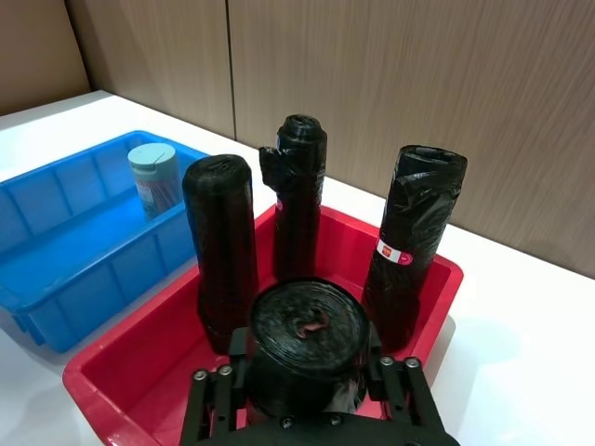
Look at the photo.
[INFO] the blue box at 56,233 distance from lens: 40 centimetres
[INFO] point 493,203 depth estimate: 42 centimetres
[INFO] measured distance the blue box at 56,233 to point 493,203: 49 centimetres
[INFO] lens-to-point 535,367 distance: 31 centimetres
[INFO] farther of point 304,68 and point 82,340: point 304,68
[INFO] point 526,140 camera distance: 37 centimetres
[INFO] 3D distance between point 324,136 and point 82,340: 26 centimetres
[INFO] point 286,235 distance from viewpoint: 33 centimetres
